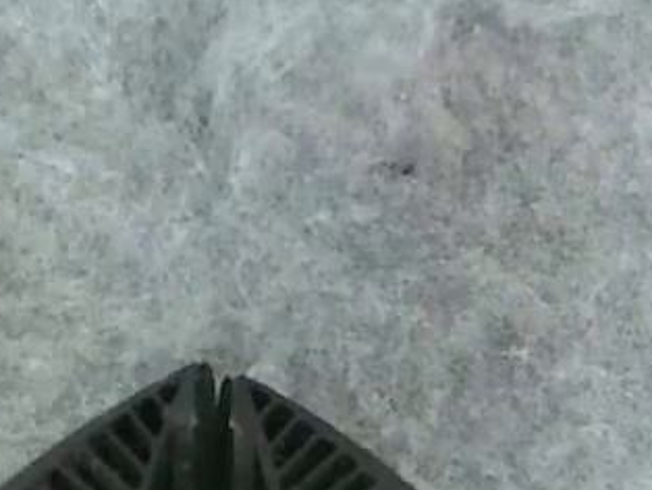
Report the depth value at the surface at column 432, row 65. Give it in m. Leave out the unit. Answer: 0.159
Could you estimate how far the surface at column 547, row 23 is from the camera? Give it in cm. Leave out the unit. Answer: 16.7
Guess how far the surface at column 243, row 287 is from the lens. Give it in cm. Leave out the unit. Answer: 14.5
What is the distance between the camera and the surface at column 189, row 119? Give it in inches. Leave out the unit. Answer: 5.7
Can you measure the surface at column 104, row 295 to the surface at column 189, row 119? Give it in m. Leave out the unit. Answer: 0.030
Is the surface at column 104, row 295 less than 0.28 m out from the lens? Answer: yes
